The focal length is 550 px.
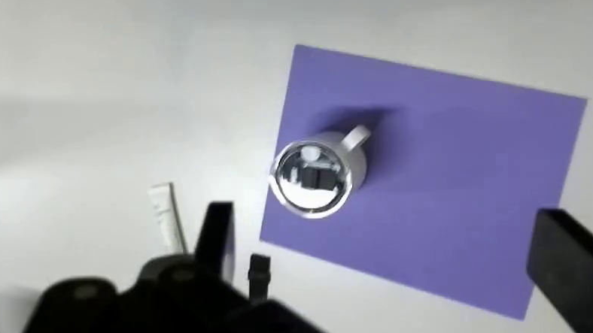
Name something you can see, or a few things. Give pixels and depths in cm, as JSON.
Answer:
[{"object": "lid", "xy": [314, 190], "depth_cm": 58.6}, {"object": "sheet", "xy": [460, 167], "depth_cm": 63.2}]

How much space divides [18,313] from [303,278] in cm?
48.6

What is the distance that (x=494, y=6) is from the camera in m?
0.596

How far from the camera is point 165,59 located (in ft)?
2.365

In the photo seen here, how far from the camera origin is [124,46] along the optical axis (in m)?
0.736

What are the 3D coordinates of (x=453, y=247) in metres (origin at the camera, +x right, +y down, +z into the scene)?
(0.183, 0.095, 0.650)

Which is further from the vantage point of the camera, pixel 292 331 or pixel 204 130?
pixel 204 130

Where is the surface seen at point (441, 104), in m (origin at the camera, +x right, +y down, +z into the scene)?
(0.163, -0.070, 0.627)

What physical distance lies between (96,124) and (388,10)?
42.6 cm

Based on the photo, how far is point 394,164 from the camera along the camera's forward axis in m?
0.654

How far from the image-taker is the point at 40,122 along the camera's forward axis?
79.7 centimetres

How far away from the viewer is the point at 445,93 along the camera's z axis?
0.624 metres

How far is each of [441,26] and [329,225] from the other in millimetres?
270

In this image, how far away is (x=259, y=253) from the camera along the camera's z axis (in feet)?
2.383

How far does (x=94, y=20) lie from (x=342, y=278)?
47.8 cm

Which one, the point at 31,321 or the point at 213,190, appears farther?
the point at 213,190

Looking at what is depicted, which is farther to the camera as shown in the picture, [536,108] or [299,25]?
[299,25]

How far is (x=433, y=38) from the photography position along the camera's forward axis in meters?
0.619
